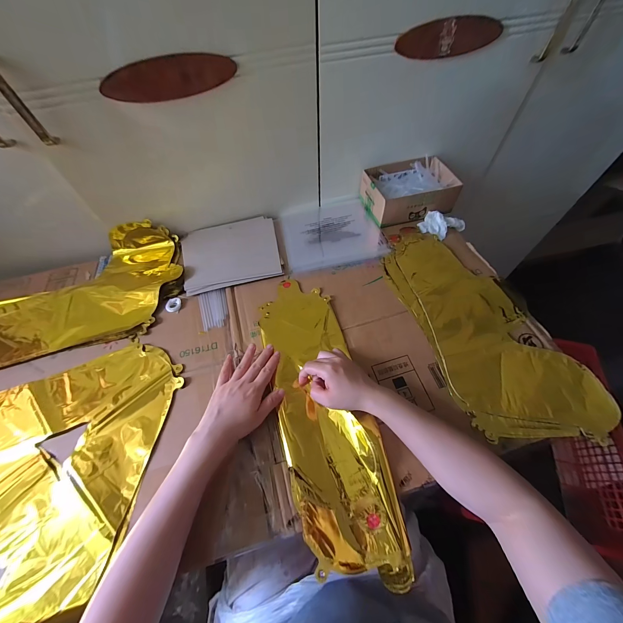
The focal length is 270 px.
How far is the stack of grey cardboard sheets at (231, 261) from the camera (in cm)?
56.3
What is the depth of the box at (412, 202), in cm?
60.3
